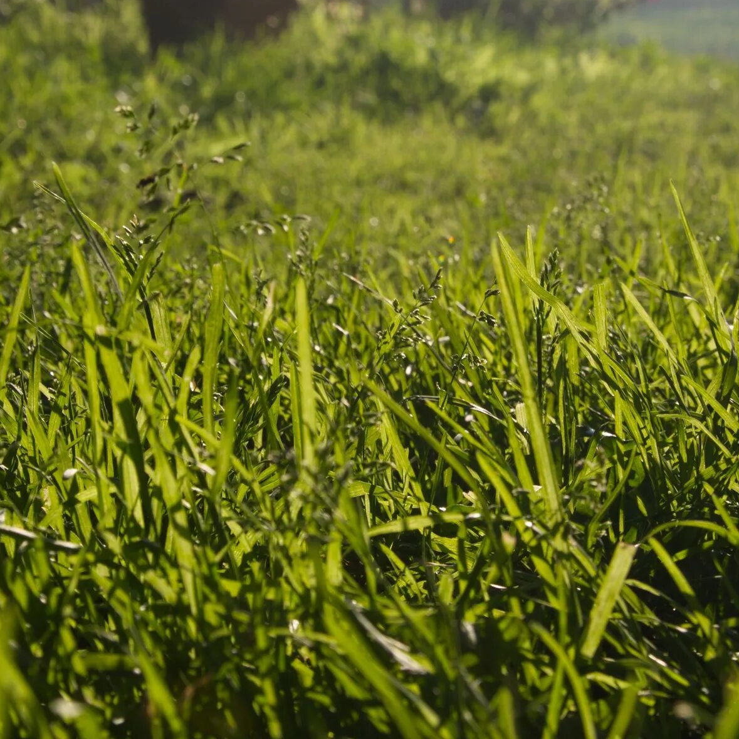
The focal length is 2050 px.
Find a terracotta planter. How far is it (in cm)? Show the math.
Location: (211, 11)
Edge pixels: (141, 13), (296, 11)
Span in pixels = sqrt((296 - 141)^2 + (13 - 11)^2) = 155 px
Actual span ≈ 33.5 cm
Distance = focal length * actual span / span in pixels = 2050 * 33.5 / 155 = 443.1 cm
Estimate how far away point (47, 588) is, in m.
2.35
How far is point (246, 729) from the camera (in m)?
2.30
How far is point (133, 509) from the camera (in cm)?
238.5
